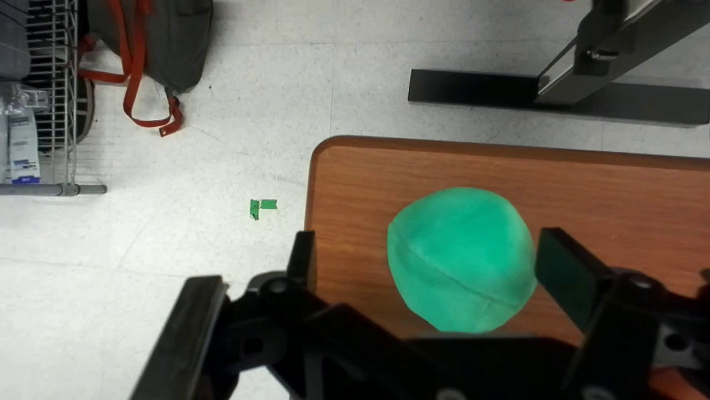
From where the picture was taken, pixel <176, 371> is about 3 in away.
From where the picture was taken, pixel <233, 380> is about 4 in away.
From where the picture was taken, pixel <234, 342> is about 4 in away.
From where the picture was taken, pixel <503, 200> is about 7 in away.
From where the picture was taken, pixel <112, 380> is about 44 in away.
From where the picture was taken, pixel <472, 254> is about 6 in away.
